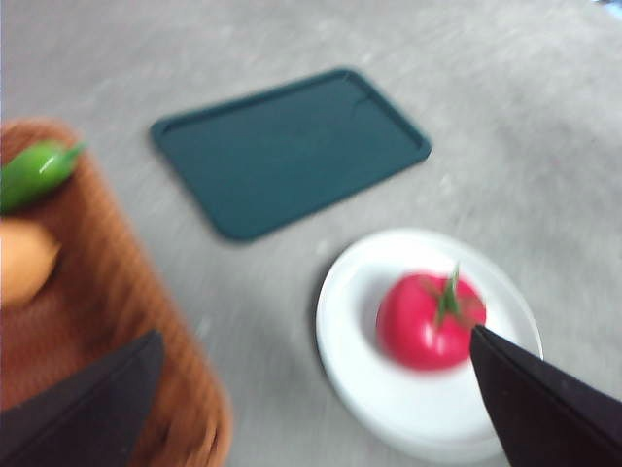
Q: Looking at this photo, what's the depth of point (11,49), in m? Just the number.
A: 0.464
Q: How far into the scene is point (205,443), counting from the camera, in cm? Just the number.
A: 23.8
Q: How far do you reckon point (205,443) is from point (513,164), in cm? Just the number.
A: 44.5
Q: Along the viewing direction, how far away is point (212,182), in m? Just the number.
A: 0.413
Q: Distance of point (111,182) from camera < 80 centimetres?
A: Yes.
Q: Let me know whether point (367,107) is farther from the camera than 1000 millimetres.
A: No.
